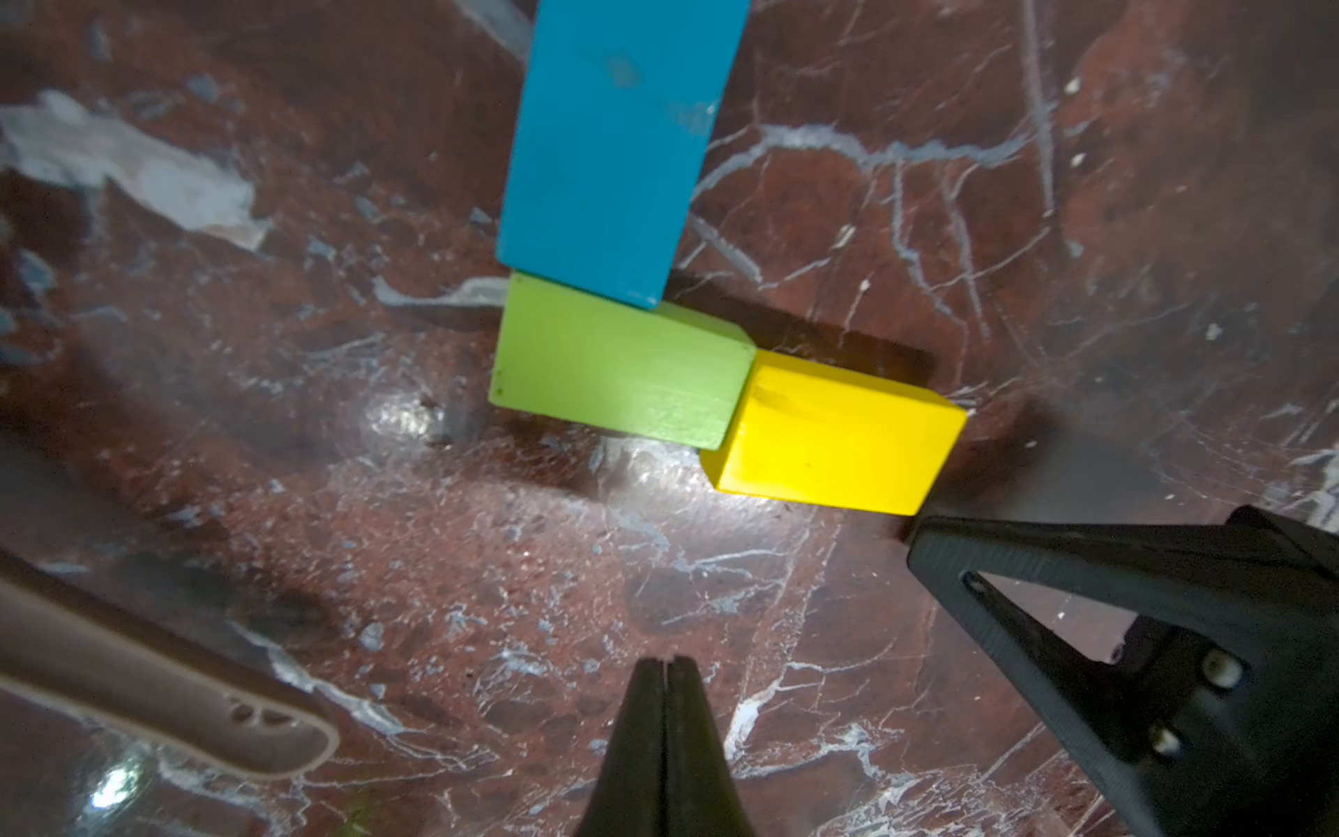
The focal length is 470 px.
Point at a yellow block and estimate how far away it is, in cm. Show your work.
Location: (834, 434)
Endpoints: (817, 504), (849, 371)
Apparent size = sqrt((849 - 817)**2 + (504 - 371)**2) = 137 px
True size ~ 3.1 cm
Depth = focal length * true size / apparent size = 470 * 3.1 / 137 = 10.6 cm
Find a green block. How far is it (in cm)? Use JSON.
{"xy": [619, 370], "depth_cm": 9.2}
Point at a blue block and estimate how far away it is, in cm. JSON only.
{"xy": [616, 145], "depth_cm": 7.4}
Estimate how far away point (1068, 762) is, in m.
0.27
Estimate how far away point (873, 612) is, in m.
0.17
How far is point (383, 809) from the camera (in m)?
0.15
